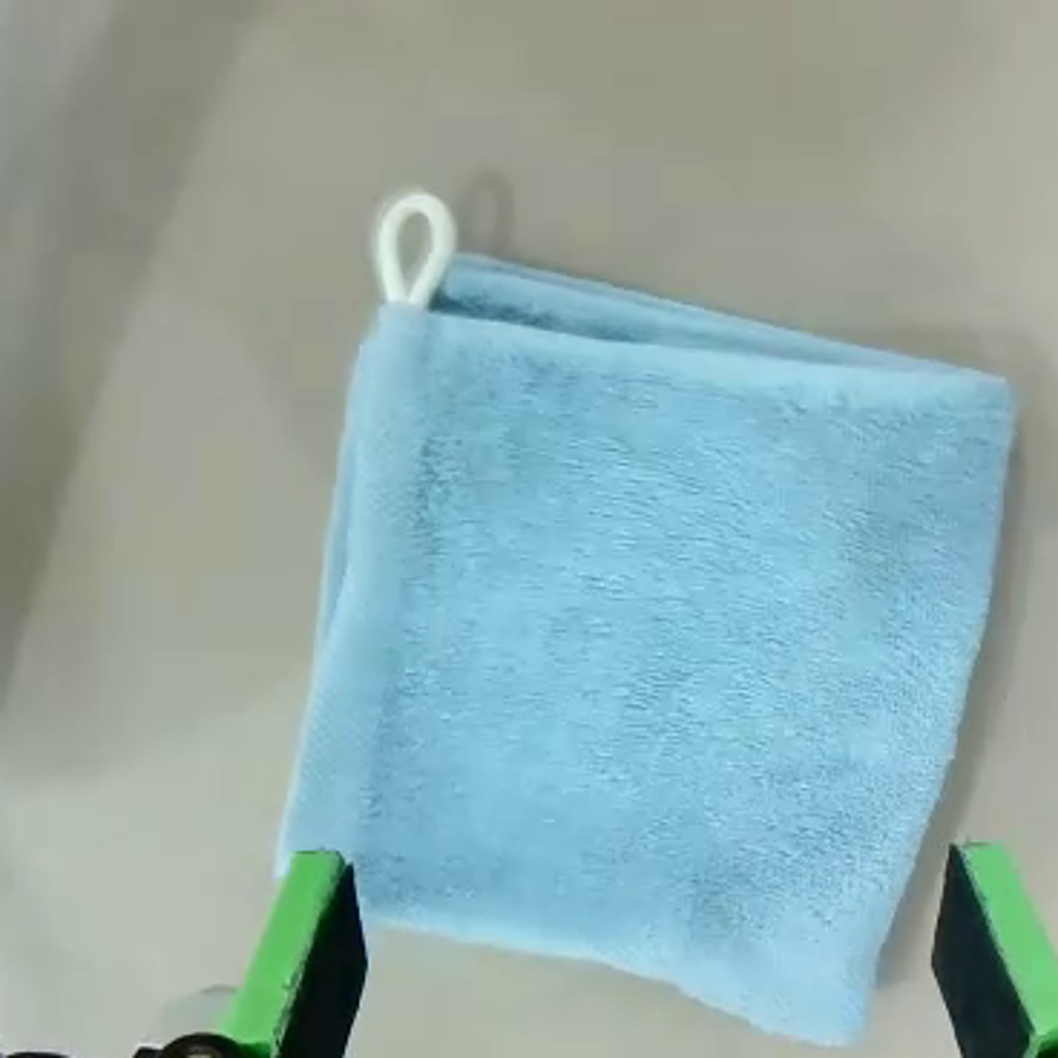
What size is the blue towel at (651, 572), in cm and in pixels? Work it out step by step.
Actual size ~ 17.8 cm
Endpoints: (563, 953), (712, 315)
Size in the image = sqrt((712 - 563)**2 + (953 - 315)**2) = 655 px
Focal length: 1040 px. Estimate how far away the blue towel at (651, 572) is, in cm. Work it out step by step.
Distance = focal length * actual size / size in the image = 1040 * 17.8 / 655 = 28.3 cm
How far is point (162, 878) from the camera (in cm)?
38.4
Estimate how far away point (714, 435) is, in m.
0.261
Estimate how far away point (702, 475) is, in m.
0.263
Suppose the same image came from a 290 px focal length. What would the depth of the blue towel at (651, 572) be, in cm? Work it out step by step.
Distance = focal length * actual size / size in the image = 290 * 17.8 / 655 = 7.9 cm
